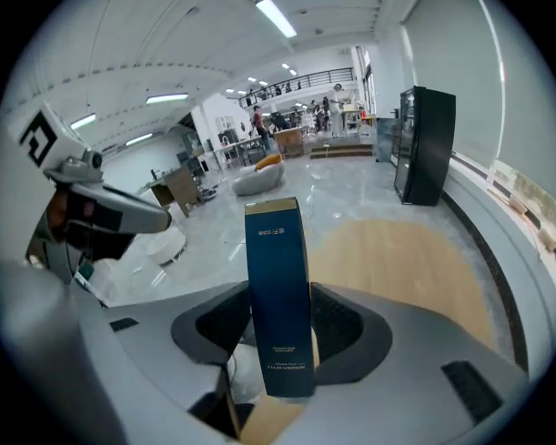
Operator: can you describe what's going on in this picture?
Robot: a gripper is holding up a tall dark blue box with a gold top in a big, bright indoor space. the floor is shiny, with a tall black cabinet on the right and part of a white robot arm on the left. further back there are tables, some people and a railed upper level.
Operator: What is the distance between the camera and point (207, 250)? No need to be exact.
Robot: ~1.2 m
Operator: Guess how far the tall dark blue box @ (280, 297) is from the lens. No need to be exact.
Robot: ~0.1 m
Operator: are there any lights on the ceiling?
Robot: yes, there are several
Operator: Is point (264, 274) or point (313, 188) the nearer one?
Robot: point (264, 274)
Operator: Between point (169, 166) and point (381, 264), which is at greater depth?
Robot: point (169, 166)
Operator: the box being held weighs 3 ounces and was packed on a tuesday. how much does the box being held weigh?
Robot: 3 ounces
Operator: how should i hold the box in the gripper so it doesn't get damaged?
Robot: grip it gently by its sides, without squeezing hard enough to dent it.
